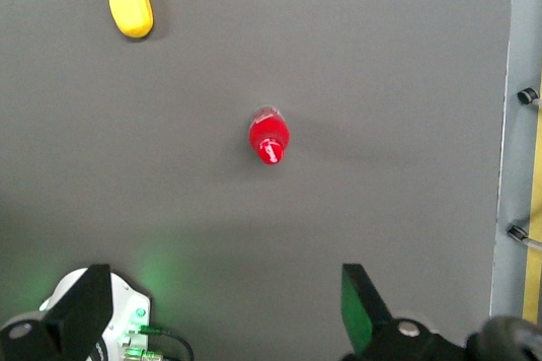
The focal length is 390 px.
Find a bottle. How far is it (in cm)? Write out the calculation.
Pixel: (267, 131)
Edges: (249, 135), (289, 135)
Size in pixels = 289 - 249 = 40 px
True size: about 4.8 cm
Distance from the camera = focal length * true size / size in pixels = 390 * 4.8 / 40 = 46.8 cm
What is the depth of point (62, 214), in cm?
63.6
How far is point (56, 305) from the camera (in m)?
0.109
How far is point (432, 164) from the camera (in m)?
0.607
